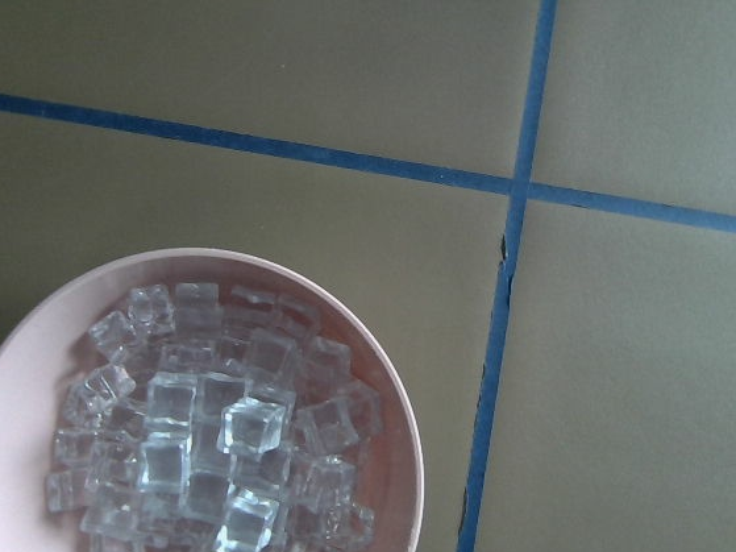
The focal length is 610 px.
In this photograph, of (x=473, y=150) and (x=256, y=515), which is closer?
(x=256, y=515)

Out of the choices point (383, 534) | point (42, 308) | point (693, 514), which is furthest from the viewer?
point (693, 514)

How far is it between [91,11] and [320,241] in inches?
7.76

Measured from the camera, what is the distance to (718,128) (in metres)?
0.364

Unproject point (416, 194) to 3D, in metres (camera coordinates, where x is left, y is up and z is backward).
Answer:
(-0.029, 0.049, -0.365)

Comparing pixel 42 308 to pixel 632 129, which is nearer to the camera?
pixel 42 308

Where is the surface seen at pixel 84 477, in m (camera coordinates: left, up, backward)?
(0.145, -0.103, -0.317)

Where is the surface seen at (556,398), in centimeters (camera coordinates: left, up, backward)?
(-11.3, -7.3, -36.4)

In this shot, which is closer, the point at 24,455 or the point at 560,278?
the point at 24,455

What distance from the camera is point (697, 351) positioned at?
1.192ft

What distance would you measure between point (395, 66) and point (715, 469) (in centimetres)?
31.0

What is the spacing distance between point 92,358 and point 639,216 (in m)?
0.322

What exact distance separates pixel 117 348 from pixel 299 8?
0.223m

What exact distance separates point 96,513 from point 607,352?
29.5cm

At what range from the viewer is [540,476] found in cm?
36.3

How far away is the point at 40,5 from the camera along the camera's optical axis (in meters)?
0.368

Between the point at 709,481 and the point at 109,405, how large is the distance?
34.4cm

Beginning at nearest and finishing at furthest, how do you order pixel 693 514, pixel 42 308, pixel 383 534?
pixel 42 308 < pixel 383 534 < pixel 693 514

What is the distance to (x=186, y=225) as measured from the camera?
36.6cm

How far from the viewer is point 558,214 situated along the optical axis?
364 mm

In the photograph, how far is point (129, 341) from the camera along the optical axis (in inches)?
12.40

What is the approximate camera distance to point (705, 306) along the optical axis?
363mm

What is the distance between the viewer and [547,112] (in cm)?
36.5
